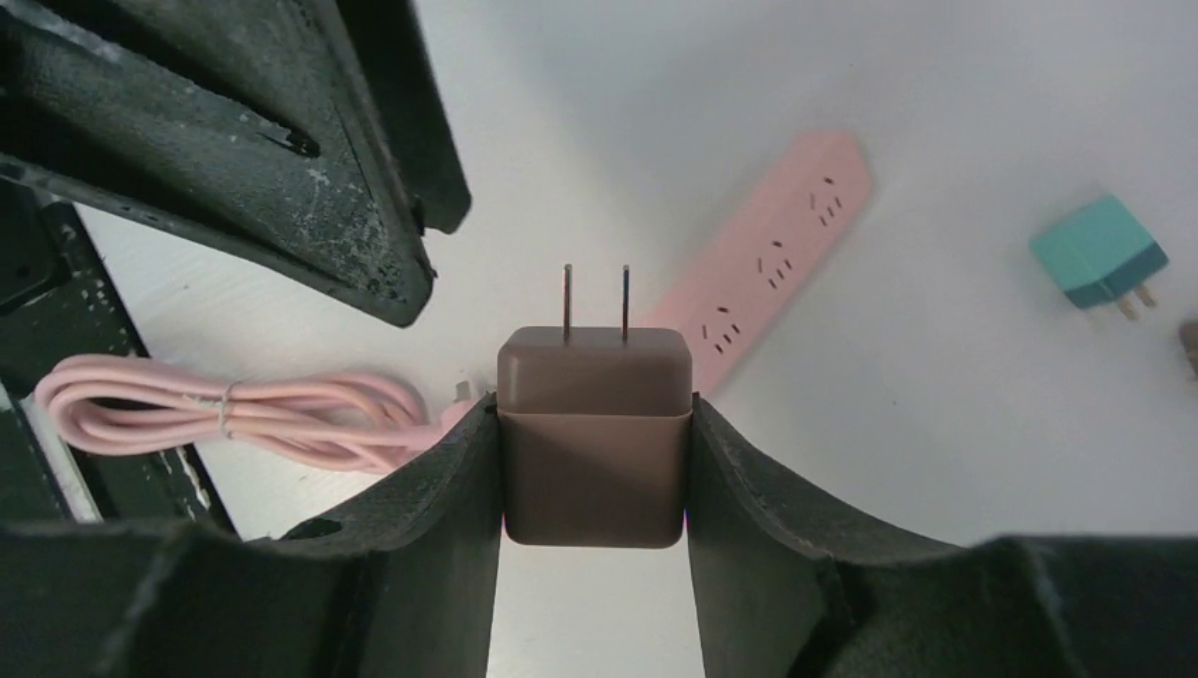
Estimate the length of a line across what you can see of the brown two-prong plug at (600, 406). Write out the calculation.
Actual size ≈ 3.9 cm
Endpoints: (497, 404), (690, 409)
Apparent size = √((690 - 497)² + (409 - 404)²) = 193 px
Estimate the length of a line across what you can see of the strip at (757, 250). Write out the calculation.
Actual size ≈ 4.8 cm
Endpoints: (726, 224), (801, 285)
Apparent size = √((801 - 726)² + (285 - 224)²) = 97 px
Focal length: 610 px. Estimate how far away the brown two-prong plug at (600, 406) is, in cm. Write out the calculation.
Depth = focal length × actual size / apparent size = 610 × 3.9 / 193 = 12.3 cm
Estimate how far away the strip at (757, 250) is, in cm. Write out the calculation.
Depth = focal length × actual size / apparent size = 610 × 4.8 / 97 = 30.2 cm
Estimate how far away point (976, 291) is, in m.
0.327
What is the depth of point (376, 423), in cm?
30.4
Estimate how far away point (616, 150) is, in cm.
33.2
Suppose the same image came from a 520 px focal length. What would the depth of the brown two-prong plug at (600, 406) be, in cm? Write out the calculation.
Depth = focal length × actual size / apparent size = 520 × 3.9 / 193 = 10.5 cm
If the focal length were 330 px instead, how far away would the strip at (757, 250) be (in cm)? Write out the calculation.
Depth = focal length × actual size / apparent size = 330 × 4.8 / 97 = 16.3 cm
